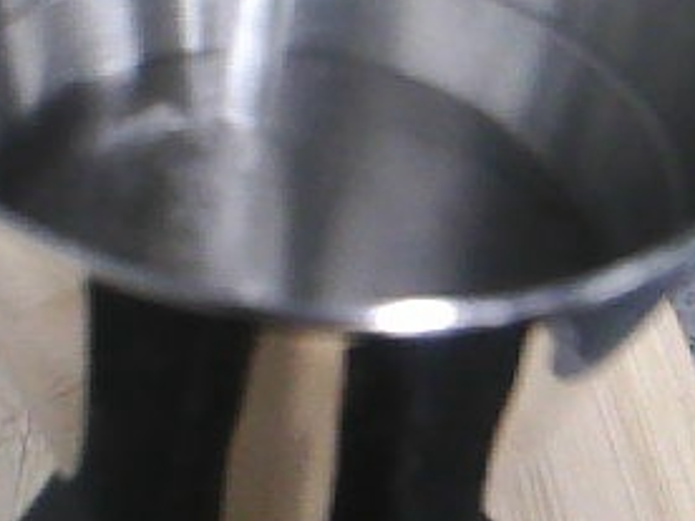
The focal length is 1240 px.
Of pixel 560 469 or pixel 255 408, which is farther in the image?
pixel 560 469

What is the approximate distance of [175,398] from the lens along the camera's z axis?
64 mm

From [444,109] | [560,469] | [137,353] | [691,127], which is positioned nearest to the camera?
[137,353]

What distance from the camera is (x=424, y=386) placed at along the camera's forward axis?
2.48 inches

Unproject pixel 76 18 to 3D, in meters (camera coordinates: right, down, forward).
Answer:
(-0.024, -0.022, 0.109)

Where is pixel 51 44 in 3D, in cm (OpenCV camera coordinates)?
(-2.6, -1.9, 10.8)

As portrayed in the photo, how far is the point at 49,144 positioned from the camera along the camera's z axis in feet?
0.360

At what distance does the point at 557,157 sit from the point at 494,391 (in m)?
0.052

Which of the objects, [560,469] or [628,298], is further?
[560,469]

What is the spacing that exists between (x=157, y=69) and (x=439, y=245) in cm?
3.1

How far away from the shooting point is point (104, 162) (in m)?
0.113

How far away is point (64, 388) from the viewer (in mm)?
70

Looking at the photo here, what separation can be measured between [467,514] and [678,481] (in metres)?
0.175

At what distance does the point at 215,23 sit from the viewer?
0.383ft

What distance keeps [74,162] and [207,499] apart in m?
0.050

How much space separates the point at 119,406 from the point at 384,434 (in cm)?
1.4

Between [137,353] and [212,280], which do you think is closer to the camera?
[137,353]

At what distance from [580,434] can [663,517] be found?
2.1 centimetres

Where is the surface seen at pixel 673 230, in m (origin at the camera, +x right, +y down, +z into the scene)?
(0.025, -0.003, 0.099)

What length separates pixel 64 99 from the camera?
0.111 meters

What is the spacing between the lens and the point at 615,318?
7.1cm

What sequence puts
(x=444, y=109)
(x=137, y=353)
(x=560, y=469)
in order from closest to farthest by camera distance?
1. (x=137, y=353)
2. (x=444, y=109)
3. (x=560, y=469)

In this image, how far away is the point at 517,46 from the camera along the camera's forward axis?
4.47 inches
